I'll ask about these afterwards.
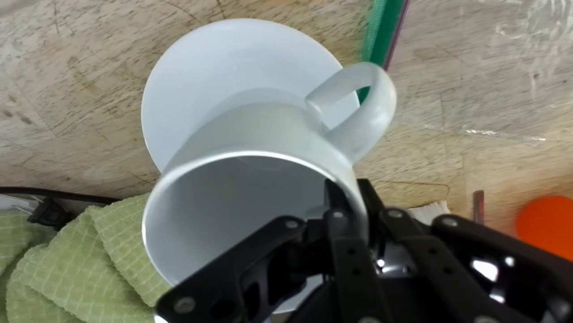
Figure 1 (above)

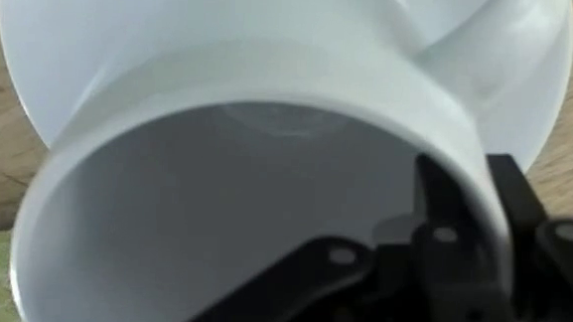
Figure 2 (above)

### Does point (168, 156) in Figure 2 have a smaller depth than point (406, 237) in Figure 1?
No.

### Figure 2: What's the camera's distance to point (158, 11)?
221 mm.

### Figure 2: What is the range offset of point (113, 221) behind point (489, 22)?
34 mm.

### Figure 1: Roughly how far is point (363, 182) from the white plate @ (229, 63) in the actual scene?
135 mm.

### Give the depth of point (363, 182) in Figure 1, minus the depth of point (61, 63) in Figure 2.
-69 mm.

